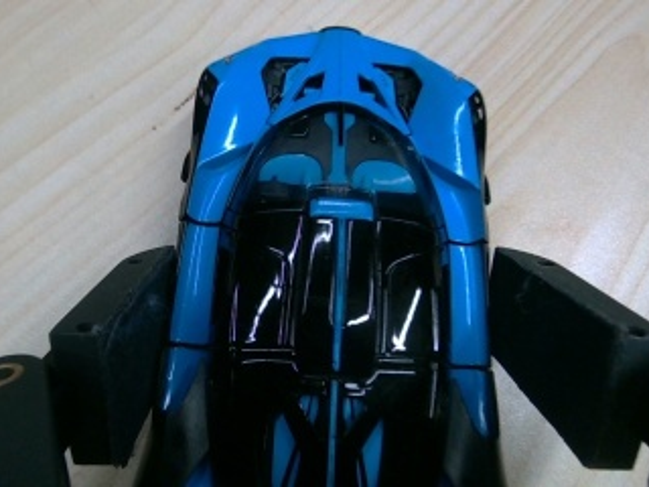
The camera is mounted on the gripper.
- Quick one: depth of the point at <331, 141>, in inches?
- It's 3.4 in away.
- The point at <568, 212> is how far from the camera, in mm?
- Close to 123 mm.
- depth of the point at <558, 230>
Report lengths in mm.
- That's 122 mm.
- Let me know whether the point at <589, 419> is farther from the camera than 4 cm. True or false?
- true
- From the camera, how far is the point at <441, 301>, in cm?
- 8.1 cm or so.
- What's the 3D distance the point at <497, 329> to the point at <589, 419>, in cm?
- approx 2.3 cm
